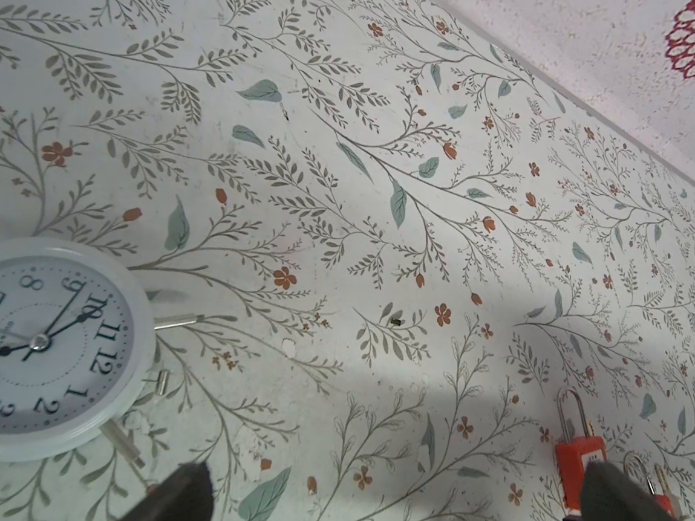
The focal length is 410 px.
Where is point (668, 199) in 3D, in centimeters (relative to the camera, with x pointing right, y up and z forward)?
(47.0, 8.4, 53.7)

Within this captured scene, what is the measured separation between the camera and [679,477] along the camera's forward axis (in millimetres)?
374

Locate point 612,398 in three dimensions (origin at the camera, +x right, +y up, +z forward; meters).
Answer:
(0.258, -0.126, 0.368)

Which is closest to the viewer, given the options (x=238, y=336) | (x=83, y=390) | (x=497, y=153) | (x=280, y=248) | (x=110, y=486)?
(x=83, y=390)

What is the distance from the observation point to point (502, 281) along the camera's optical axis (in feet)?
1.157

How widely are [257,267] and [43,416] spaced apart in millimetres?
122

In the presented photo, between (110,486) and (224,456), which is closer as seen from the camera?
(110,486)

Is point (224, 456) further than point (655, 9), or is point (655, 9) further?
point (655, 9)

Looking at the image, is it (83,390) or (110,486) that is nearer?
(83,390)

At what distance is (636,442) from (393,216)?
0.316 metres

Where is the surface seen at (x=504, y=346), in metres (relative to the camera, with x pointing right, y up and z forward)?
(0.133, -0.068, 0.332)

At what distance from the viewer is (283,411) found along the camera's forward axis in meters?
0.249

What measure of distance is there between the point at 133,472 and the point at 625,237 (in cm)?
52.0

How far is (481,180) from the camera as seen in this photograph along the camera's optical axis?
0.381m

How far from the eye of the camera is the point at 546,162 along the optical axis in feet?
1.424

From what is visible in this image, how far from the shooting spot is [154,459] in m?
0.220

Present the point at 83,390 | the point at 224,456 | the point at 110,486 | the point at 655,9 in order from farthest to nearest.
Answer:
the point at 655,9, the point at 224,456, the point at 110,486, the point at 83,390

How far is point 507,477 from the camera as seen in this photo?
29.6 cm

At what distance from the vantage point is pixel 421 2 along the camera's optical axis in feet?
1.386

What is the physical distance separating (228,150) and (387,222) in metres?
0.123

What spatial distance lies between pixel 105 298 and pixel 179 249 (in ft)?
0.199

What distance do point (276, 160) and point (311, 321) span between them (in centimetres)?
11.0

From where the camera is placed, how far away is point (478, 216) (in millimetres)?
364
